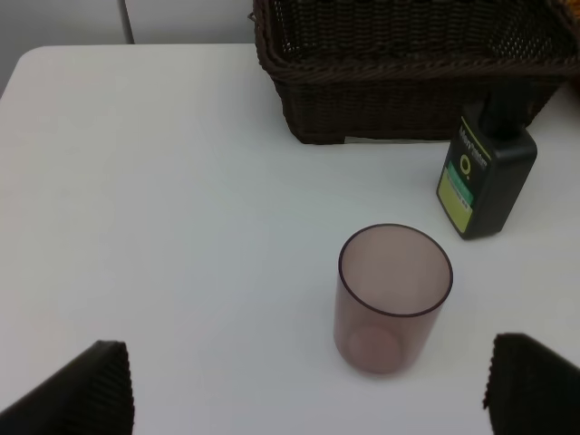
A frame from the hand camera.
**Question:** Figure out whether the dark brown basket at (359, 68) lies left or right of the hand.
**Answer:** Right.

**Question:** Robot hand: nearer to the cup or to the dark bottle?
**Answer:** The cup.

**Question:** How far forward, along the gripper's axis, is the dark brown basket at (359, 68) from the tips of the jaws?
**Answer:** 361 mm.

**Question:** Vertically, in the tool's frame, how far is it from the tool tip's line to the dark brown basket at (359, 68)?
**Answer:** 14 mm up.

